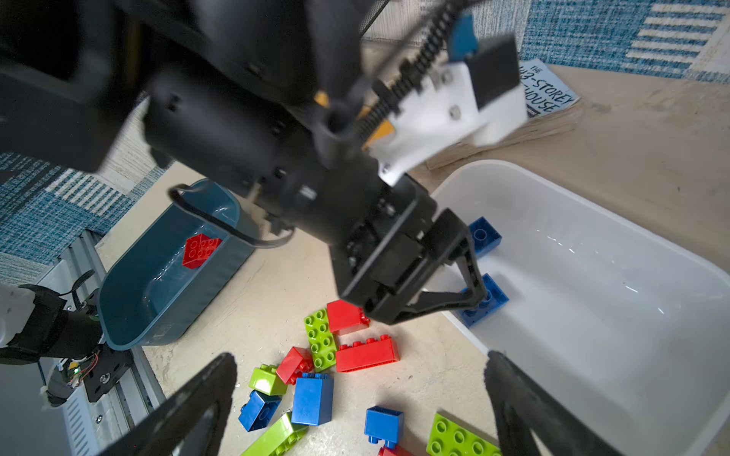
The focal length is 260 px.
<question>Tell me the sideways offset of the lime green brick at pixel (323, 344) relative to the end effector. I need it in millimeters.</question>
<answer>48 to the left</answer>
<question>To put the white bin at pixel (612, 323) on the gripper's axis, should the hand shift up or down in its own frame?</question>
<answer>down</answer>
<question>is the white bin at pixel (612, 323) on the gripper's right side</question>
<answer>Yes.</answer>
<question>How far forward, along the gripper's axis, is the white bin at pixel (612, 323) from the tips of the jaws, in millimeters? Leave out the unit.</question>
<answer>119</answer>
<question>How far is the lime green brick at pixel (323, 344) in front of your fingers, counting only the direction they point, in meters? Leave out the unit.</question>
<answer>0.158</answer>
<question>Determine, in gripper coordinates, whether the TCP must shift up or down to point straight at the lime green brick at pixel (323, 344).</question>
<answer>down</answer>
